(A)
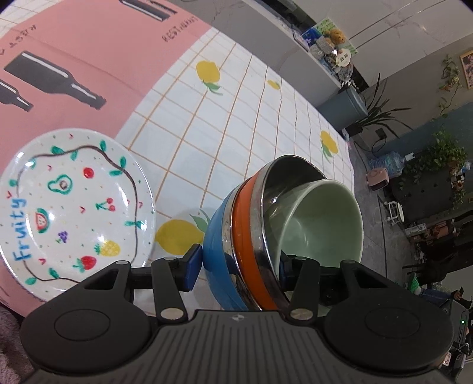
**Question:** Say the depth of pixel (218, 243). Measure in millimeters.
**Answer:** 124mm

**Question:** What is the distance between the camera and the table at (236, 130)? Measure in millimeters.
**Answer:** 320mm

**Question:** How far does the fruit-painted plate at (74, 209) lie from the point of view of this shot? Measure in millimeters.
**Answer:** 141mm

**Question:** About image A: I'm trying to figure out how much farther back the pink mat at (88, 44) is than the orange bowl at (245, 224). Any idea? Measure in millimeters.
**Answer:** 83mm

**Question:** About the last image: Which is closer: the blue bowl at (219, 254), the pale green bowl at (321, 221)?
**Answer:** the blue bowl

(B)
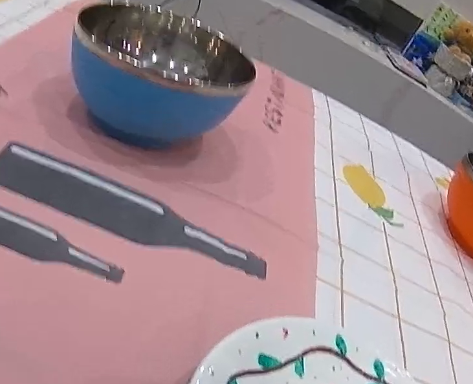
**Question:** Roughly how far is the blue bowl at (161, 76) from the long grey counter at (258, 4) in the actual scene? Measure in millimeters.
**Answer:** 1302mm

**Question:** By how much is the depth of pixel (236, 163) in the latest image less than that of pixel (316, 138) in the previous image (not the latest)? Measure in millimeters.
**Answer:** 120mm

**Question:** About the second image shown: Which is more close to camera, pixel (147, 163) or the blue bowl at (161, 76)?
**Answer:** the blue bowl at (161, 76)

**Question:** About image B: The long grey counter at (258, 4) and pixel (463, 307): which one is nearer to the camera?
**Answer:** pixel (463, 307)

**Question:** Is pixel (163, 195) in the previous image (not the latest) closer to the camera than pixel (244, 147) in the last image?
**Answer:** yes

